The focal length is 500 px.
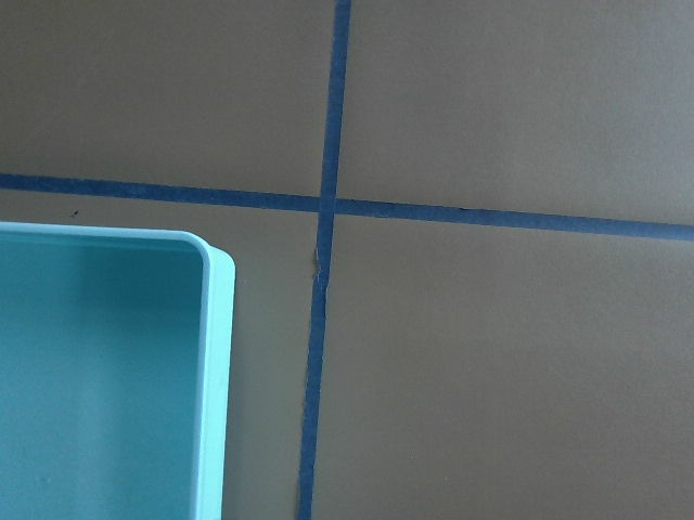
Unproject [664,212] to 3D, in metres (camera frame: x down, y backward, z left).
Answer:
(-0.031, -0.336, -0.213)

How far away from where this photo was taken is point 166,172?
32.4 cm

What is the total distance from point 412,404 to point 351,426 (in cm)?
4.3

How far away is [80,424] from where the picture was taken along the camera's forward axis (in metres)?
0.316

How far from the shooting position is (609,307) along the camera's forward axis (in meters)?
0.336

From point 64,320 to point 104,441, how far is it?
0.266 ft

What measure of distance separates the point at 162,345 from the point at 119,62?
18.4 cm

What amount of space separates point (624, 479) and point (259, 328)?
267mm

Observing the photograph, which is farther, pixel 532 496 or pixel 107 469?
pixel 532 496

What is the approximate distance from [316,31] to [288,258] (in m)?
0.149

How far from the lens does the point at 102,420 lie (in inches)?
12.47

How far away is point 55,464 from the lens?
12.42 inches

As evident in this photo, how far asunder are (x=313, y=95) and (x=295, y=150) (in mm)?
37

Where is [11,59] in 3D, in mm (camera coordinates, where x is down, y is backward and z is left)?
(-128, -320, 216)

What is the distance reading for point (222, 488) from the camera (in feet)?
1.081

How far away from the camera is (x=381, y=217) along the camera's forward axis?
1.082 ft

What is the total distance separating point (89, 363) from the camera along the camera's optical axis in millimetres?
317

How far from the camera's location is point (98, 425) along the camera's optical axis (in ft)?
1.039

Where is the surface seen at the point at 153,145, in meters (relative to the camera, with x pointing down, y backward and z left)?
(-0.073, -0.324, 0.125)
